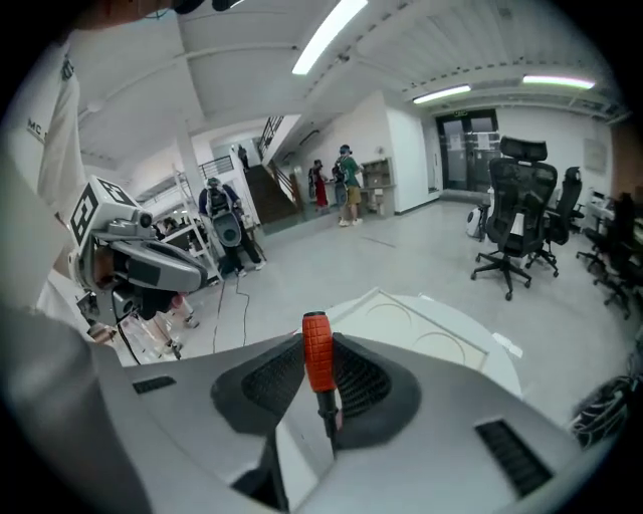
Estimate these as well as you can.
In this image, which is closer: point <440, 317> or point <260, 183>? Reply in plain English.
The closer one is point <440, 317>.
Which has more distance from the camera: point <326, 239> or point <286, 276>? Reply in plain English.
Point <326, 239>, by depth.
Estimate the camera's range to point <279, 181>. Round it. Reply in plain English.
Its depth is about 5.5m.
